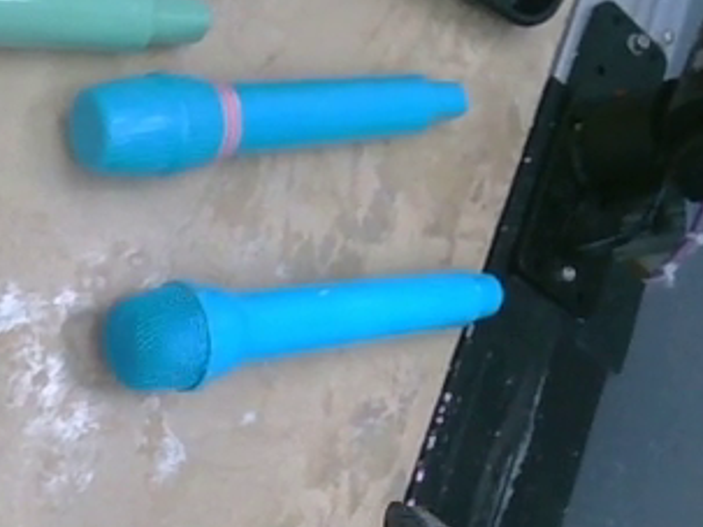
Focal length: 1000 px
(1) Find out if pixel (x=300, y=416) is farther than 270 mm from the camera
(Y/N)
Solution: Y.
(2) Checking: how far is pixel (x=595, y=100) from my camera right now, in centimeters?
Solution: 64.3 cm.
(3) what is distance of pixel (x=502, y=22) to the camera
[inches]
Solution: 24.8 in.
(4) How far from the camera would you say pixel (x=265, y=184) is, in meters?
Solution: 0.505 m.
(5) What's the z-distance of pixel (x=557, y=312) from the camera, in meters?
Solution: 0.621 m.
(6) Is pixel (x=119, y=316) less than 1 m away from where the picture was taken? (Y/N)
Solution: Y.
